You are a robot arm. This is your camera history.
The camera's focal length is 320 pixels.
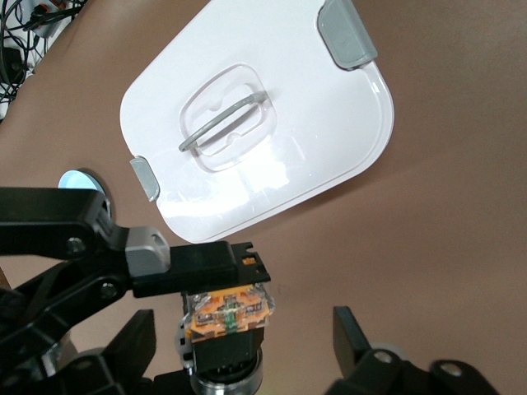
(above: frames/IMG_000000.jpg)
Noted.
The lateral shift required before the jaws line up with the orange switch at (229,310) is 0.7cm left.
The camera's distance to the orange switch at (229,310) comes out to 15.6cm.
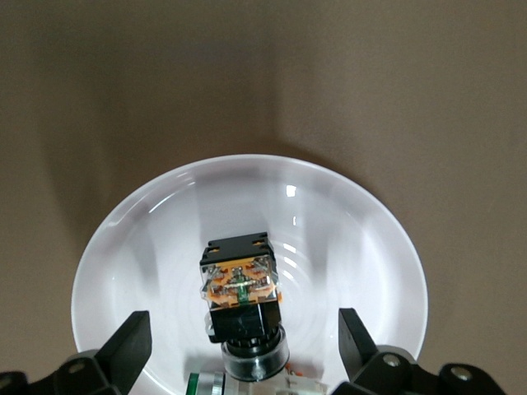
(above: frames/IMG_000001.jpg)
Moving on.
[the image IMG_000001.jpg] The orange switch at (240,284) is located 2.6cm from the end effector's fingertips.
